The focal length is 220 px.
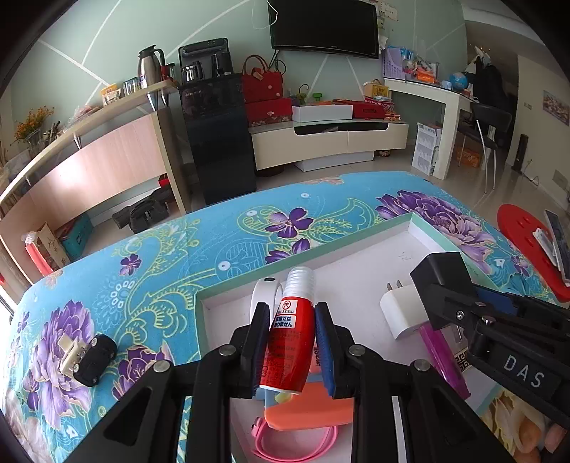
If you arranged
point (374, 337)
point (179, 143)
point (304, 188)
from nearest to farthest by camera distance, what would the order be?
point (374, 337) < point (304, 188) < point (179, 143)

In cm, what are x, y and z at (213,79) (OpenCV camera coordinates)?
(-35.9, -81.0, 75.1)

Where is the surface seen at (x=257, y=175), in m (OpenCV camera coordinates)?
(-0.208, -0.492, 1.359)

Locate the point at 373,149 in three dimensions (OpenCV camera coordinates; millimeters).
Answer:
(635, -764, 1436)

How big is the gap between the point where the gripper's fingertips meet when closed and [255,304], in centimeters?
4.3

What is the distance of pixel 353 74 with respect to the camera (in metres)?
1.303

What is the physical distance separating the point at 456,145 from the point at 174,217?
8.764ft

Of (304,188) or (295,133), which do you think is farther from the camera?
(295,133)

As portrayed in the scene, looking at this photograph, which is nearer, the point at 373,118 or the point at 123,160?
the point at 123,160

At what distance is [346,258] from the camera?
0.820 ft

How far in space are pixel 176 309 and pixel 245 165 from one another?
3.535 ft

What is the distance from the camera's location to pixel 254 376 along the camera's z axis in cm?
7.0

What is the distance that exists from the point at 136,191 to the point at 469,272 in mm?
1691

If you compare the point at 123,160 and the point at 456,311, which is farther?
the point at 123,160

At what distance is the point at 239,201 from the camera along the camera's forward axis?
352 millimetres

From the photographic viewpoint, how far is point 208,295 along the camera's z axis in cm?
20.4

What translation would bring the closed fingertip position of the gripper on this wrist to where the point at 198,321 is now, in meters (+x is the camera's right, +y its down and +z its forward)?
(-0.081, 0.028, 0.048)

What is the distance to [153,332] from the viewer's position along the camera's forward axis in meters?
0.195

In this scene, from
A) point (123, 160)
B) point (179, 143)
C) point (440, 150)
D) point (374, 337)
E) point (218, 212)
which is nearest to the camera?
point (374, 337)

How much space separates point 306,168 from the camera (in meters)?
1.410

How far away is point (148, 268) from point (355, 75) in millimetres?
1960

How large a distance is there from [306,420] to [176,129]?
4.846 feet

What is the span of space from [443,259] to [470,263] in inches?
4.78

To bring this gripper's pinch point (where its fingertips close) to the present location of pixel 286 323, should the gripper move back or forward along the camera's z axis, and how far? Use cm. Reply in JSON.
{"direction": "back", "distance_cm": 2.2}

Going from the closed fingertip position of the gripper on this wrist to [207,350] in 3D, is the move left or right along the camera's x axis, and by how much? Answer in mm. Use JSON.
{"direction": "left", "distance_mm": 70}

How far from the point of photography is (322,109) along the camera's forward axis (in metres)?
1.153

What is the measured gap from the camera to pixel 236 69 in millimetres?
982
